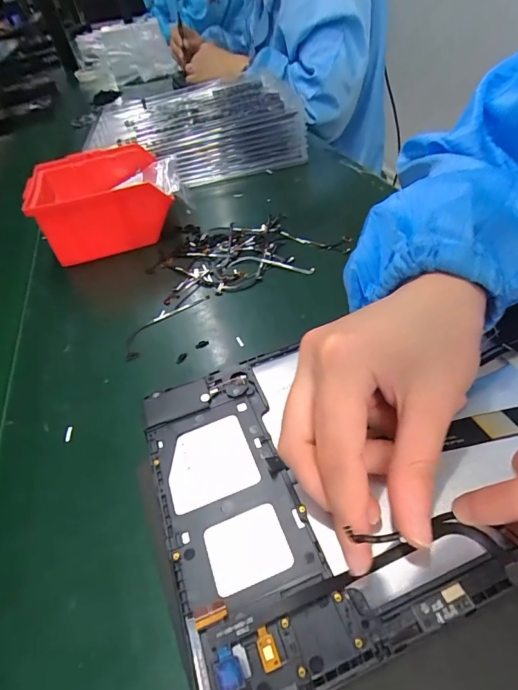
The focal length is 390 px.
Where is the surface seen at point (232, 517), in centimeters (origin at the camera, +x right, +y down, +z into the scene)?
(-1.2, 7.8, 17.6)

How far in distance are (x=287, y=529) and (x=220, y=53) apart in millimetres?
786

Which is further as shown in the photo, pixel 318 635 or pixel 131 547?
pixel 131 547

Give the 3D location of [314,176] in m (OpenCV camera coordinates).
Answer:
(0.074, -0.224, 0.519)

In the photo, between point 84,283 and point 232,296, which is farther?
point 84,283

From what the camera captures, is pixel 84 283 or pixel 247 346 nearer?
pixel 247 346

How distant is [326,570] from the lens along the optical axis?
0.508 ft

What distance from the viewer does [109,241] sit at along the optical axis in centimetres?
38.9

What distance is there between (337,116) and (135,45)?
45.1 cm

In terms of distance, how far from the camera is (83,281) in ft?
1.283

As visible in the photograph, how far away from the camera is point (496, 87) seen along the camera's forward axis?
27.9 centimetres

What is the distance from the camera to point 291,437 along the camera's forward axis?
6.51 inches

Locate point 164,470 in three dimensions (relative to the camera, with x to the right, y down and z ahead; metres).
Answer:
(-0.047, 0.063, 0.196)

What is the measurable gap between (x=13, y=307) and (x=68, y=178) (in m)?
1.310

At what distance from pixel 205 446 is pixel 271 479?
0.133 feet

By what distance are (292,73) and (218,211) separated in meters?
0.331

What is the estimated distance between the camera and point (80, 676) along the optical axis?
164 millimetres

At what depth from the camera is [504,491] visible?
14.6cm

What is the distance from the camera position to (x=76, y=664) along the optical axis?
16.7cm

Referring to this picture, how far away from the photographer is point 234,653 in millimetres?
138

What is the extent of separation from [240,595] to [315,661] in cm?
3.4

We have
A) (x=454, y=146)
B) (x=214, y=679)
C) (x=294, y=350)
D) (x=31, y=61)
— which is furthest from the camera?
(x=31, y=61)

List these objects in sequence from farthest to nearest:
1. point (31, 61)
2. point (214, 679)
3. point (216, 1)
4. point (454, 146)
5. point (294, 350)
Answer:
point (31, 61) > point (216, 1) > point (454, 146) > point (294, 350) > point (214, 679)
